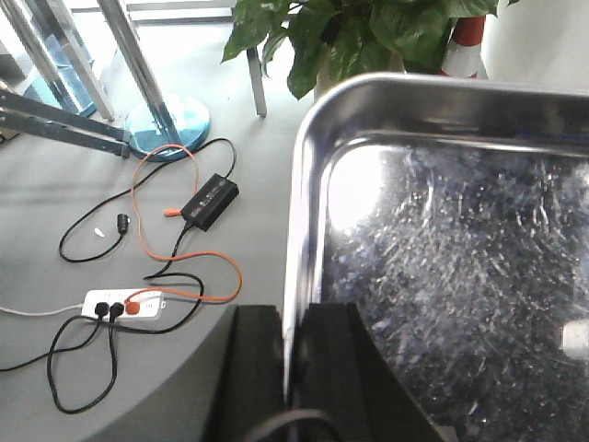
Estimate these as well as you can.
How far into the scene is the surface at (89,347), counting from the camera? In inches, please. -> 45.6
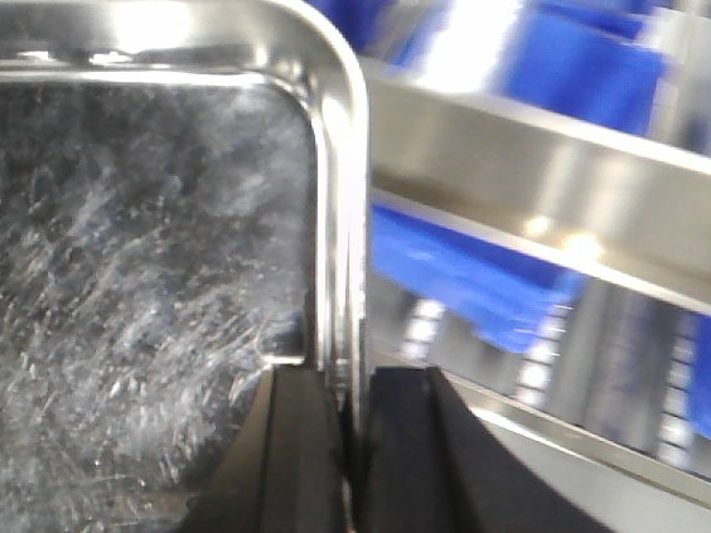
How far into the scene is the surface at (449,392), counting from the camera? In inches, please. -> 4.2
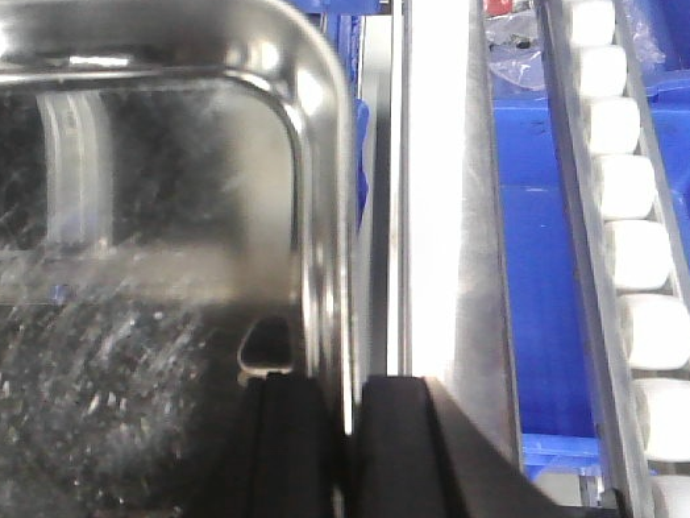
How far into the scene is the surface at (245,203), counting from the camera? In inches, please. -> 7.2
